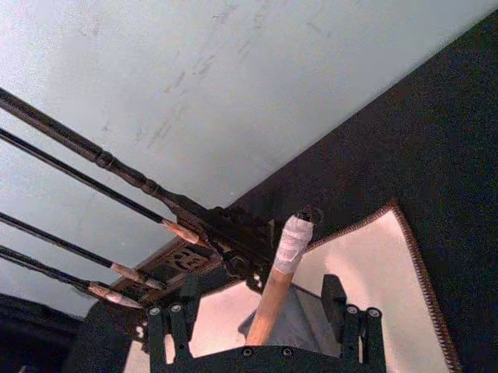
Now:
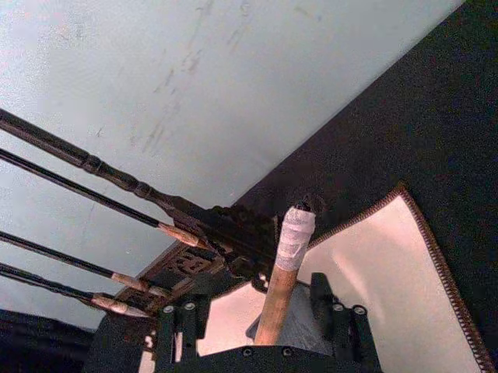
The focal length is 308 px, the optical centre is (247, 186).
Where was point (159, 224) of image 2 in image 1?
[163, 220]
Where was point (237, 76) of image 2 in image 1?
[246, 83]
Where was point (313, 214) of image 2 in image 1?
[311, 224]
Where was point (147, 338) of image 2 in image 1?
[138, 328]
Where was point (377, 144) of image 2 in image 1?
[374, 159]
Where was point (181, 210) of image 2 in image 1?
[185, 209]
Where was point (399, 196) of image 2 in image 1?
[390, 211]
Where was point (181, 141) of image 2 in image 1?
[186, 140]
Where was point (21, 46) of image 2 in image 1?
[39, 38]
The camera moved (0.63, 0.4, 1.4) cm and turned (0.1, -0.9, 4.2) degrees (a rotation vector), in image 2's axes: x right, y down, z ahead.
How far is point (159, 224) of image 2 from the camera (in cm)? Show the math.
In image 1: (163, 220)
Lens distortion: small
Corrected for the turn = (163, 220) rotated by (-0.1, 0.9, -4.2) degrees = (171, 226)
Parallax in x = 171 - 159 = 12 px
Pixels from centre = 171 - 247 = -76 px
Depth = (focal length × move right - pixels from centre × move ahead) / parallax = (308 × 0.63 - (-76) × 1.4) / 12 = (194.04 - (-106.4)) / 12 = 300.44 / 12 = 25.0 cm
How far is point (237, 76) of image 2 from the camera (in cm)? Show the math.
In image 1: (246, 83)
Lens distortion: small
Corrected for the turn = (246, 83) rotated by (-0.1, 0.9, -4.2) degrees = (243, 84)
Parallax in y = 84 - 76 = 8 px, too small to triangulate
Depth ≈ 34.1 cm
